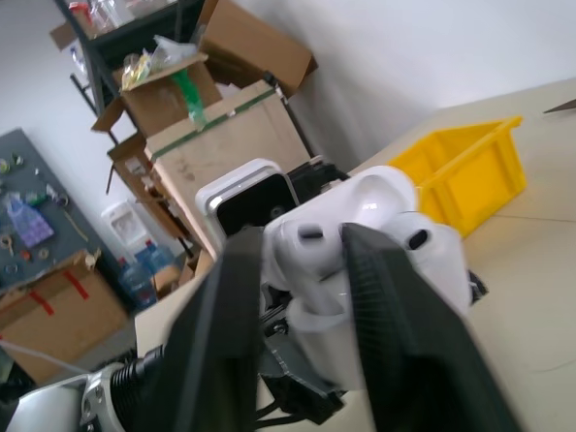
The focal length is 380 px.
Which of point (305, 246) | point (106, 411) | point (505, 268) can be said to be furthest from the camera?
point (505, 268)

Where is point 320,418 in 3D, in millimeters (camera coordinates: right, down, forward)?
(15, 92, 171)

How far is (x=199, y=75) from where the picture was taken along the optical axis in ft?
3.357

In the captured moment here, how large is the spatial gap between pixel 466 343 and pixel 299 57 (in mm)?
1181

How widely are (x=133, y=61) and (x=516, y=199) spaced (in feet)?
3.699

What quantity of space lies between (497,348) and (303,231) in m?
0.215

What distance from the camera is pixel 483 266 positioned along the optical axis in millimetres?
331

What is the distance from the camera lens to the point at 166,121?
1.024 metres

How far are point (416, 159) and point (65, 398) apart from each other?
43.7cm

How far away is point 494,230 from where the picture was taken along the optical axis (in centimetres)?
37.4

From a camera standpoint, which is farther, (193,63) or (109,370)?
(193,63)

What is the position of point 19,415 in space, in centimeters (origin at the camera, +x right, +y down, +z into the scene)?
(-17.3, 12.9, 24.0)

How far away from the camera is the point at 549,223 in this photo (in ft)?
1.117

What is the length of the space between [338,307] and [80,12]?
5.105 ft

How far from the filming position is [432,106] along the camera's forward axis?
2.950ft

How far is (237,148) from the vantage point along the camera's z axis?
1060 mm

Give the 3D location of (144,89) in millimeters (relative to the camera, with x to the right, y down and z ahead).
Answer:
(-378, -334, 992)

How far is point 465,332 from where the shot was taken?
0.205 ft

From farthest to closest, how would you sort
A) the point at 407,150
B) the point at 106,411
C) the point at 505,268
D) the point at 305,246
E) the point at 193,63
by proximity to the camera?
the point at 193,63 > the point at 407,150 > the point at 505,268 > the point at 106,411 > the point at 305,246

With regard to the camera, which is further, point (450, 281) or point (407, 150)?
point (407, 150)

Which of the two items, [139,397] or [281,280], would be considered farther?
[139,397]

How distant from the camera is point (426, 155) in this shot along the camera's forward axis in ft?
1.607
